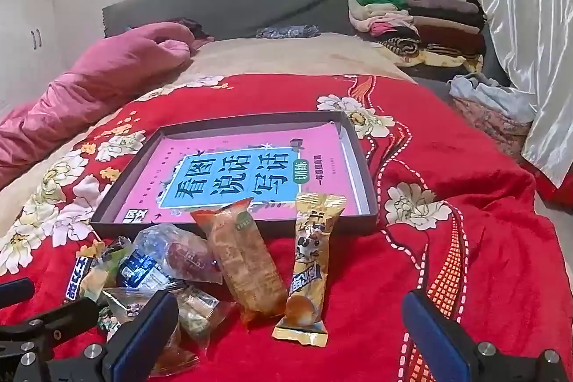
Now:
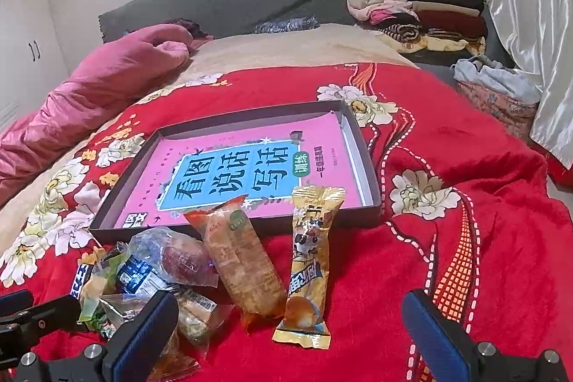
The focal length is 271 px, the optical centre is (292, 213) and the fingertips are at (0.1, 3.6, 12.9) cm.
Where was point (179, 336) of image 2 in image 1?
[181, 331]
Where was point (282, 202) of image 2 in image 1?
[283, 207]
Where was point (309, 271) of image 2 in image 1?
[310, 272]
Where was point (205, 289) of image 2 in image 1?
[210, 285]
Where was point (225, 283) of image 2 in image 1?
[228, 281]
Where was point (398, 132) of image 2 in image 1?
[395, 146]
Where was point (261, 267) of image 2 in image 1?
[264, 267]
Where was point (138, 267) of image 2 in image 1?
[140, 262]
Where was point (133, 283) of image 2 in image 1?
[135, 278]
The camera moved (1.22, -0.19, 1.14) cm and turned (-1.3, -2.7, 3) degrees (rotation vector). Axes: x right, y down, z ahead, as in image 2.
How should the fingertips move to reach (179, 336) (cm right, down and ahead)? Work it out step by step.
Same point in image 1: (181, 331)
Lens distortion: large, but it mostly cancels out here
Corrected for the turn = (181, 331) rotated by (1.3, 2.7, -3) degrees = (203, 327)
Parallax in x = 203 - 179 = 24 px
Pixels from centre = 203 - 292 = -89 px
Depth = (focal length * move right - pixels from centre * move ahead) / parallax = (271 * 1.22 - (-89) * 1.14) / 24 = (330.62 - (-101.46)) / 24 = 432.08 / 24 = 18.0 cm
Right of the camera ~ -8.6 cm
Down from the camera ~ 9.4 cm
From the fingertips = (right, down, depth) - fingertips = (-8.6, 9.4, 18.0) - (0.1, 3.6, 12.9) = (-8.7, 5.8, 5.1) cm
Would the fingertips close on that exact spot? no
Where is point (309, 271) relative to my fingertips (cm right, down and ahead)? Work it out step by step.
Same point in image 1: (310, 272)
Lens distortion: small
Corrected for the turn = (310, 272) rotated by (1.3, 2.7, -3) degrees = (326, 264)
Parallax in x = 326 - 309 = 17 px
Pixels from centre = 326 - 292 = 34 px
Depth = (focal length * move right - pixels from centre * move ahead) / parallax = (271 * 1.22 - 34 * 1.14) / 17 = (330.62 - 38.76) / 17 = 291.86 / 17 = 17.2 cm
Right of the camera = (x - centre x) * depth / focal length = (309 - 292) * 17.2 / 271 = 1.1 cm
Down from the camera = (y - centre y) * depth / focal length = (271 - 213) * 17.2 / 271 = 3.7 cm
From the fingertips = (right, down, depth) - fingertips = (1.1, 3.7, 17.2) - (0.1, 3.6, 12.9) = (1.0, 0.1, 4.3) cm
Would the fingertips close on that exact spot? no
